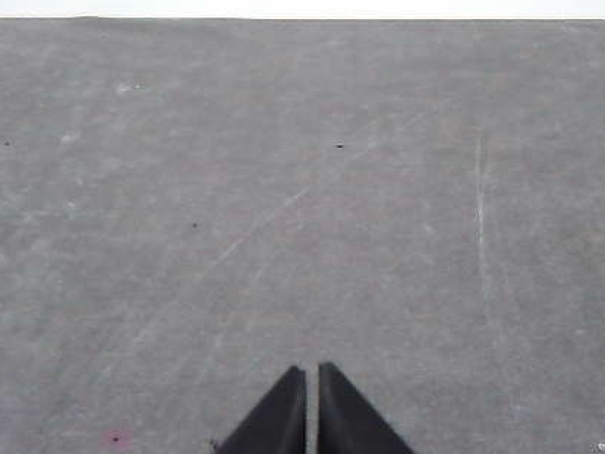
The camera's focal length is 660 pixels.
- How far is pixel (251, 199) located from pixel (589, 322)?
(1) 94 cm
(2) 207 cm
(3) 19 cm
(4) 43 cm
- 3
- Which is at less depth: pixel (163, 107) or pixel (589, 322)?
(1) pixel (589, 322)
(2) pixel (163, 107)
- 1
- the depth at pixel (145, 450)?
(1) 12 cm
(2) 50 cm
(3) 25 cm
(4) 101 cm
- 3
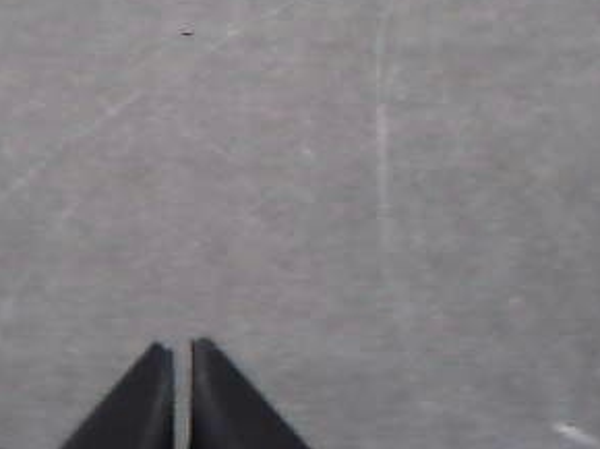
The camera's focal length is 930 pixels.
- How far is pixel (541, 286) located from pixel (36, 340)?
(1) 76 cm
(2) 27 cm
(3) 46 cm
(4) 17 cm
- 4
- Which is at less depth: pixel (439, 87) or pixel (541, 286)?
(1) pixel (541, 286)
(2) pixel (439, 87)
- 1
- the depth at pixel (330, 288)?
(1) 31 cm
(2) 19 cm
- 1
